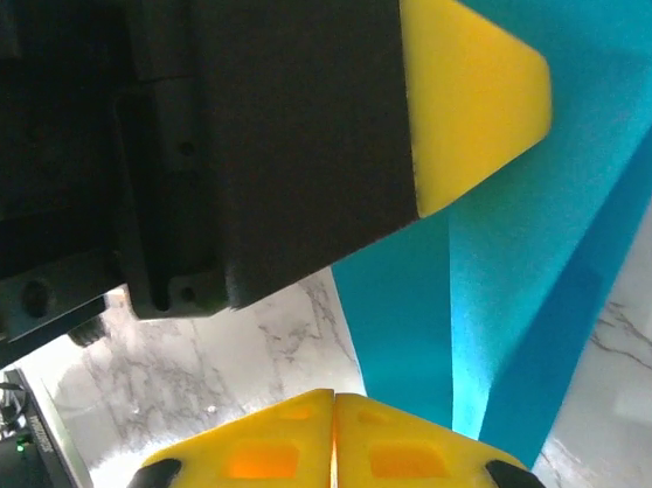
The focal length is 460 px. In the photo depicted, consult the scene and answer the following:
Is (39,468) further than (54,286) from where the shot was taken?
Yes

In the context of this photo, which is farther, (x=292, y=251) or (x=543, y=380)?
(x=543, y=380)

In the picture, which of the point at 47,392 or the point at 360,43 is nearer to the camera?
the point at 360,43

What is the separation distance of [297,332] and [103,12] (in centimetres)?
11.5

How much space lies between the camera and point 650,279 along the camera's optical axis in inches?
3.53

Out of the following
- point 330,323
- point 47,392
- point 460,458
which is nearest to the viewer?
point 460,458

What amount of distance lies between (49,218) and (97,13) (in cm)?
3.4

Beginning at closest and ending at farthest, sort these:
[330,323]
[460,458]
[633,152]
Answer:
[460,458] → [633,152] → [330,323]

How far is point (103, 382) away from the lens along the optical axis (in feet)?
0.963

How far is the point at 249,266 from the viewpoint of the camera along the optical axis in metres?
0.077

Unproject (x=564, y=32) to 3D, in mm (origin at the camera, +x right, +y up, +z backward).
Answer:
(48, 43, -90)

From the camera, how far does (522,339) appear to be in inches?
4.06

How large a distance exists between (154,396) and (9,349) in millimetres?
192

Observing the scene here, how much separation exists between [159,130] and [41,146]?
19mm

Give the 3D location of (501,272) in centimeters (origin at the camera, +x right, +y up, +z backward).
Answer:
(4.0, -0.7, -10.4)

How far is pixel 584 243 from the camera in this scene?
0.307ft

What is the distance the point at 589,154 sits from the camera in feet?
0.294

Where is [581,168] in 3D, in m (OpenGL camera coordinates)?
(0.051, 0.015, -0.091)

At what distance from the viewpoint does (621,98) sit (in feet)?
0.279

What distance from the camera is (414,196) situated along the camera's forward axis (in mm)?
71

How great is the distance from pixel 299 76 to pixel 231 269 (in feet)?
0.108

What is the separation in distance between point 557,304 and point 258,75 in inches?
3.05

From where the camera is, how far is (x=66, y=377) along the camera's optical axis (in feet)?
1.131
